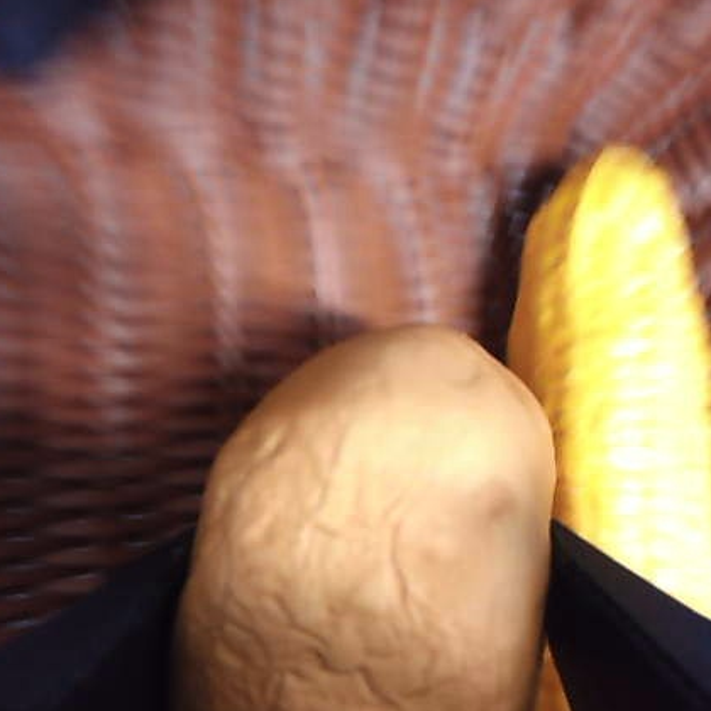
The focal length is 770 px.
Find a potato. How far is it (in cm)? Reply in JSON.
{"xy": [356, 628], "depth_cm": 8.9}
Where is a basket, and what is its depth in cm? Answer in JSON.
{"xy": [82, 256], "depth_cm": 16.9}
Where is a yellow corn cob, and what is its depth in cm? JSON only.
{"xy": [608, 334], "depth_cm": 15.9}
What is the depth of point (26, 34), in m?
0.151
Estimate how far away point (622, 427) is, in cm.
15.3
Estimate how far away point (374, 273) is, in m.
0.185
